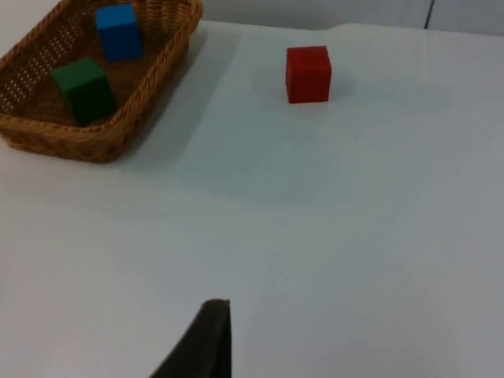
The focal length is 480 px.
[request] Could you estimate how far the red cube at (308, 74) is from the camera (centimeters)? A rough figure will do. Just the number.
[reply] 57
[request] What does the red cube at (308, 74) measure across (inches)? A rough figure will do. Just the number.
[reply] 2
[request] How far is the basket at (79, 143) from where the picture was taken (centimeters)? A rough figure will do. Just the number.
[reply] 49
